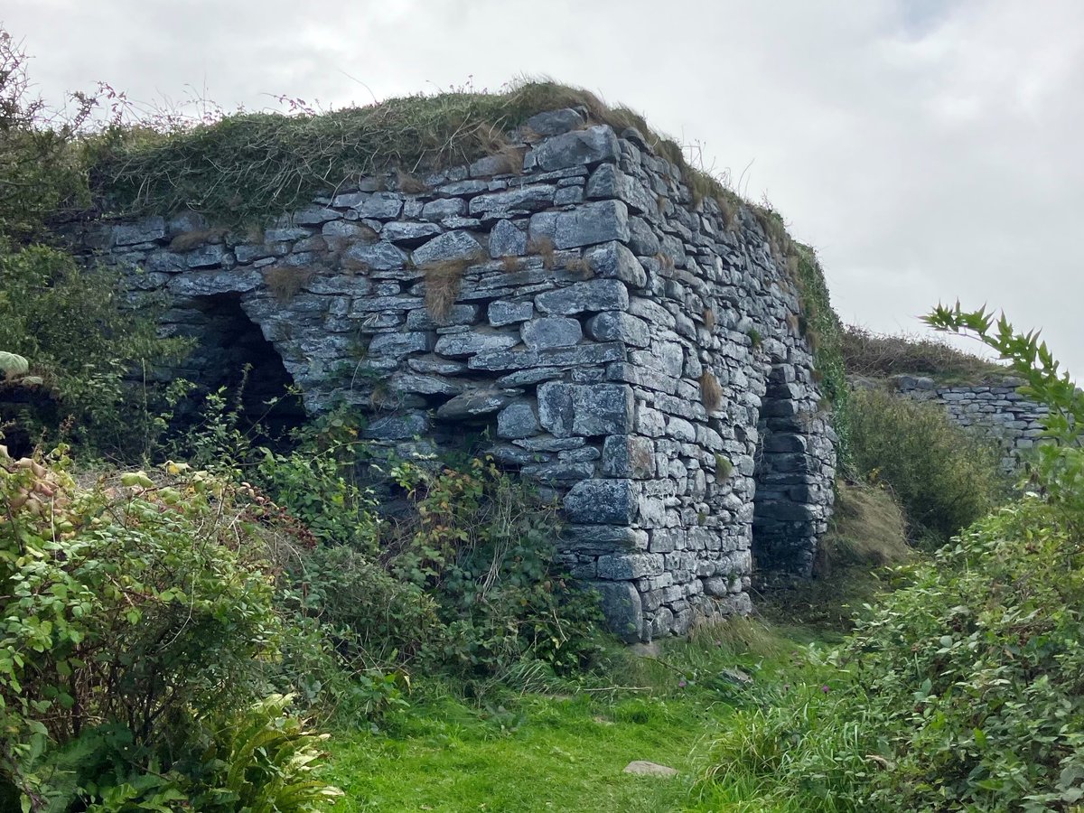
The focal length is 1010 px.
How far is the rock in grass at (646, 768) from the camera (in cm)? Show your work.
Endpoints: (623, 768), (677, 771)
Actual size: about 26.9 cm
Size in the image = sqrt((677 - 623)^2 + (771 - 768)^2) = 54 px
Distance = focal length * actual size / size in the image = 1010 * 26.9 / 54 = 503.1 cm
